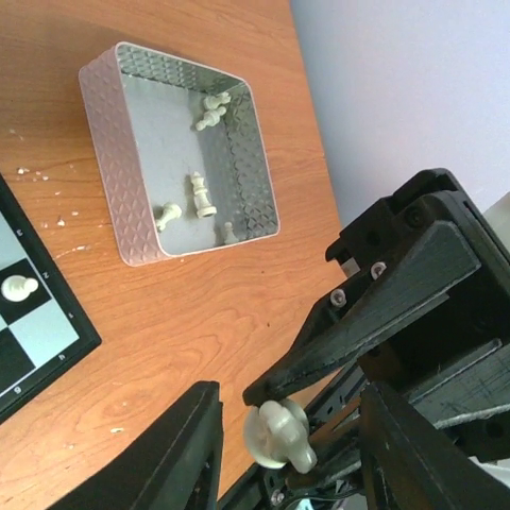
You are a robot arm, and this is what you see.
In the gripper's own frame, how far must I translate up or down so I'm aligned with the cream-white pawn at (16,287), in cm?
down 5.0
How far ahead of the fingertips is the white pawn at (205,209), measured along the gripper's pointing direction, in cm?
31.4
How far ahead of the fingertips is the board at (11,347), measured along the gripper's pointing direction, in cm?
13.0
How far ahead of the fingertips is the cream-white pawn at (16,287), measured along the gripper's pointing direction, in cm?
14.5
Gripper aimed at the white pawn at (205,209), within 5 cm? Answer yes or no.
no
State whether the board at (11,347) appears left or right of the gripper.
left
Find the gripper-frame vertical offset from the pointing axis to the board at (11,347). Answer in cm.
down 8.4
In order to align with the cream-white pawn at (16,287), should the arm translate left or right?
left
